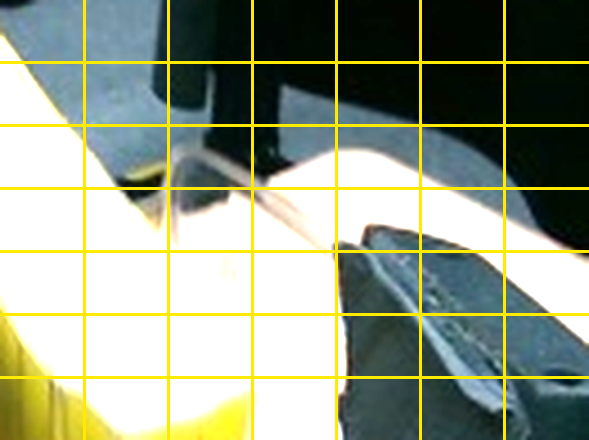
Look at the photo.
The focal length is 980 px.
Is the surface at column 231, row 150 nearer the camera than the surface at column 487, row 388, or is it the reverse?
The surface at column 487, row 388
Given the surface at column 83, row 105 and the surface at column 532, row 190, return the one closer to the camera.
The surface at column 532, row 190
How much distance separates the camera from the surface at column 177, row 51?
1.53m
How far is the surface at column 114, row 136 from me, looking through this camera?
1.89m
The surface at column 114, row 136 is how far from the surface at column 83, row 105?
0.15m
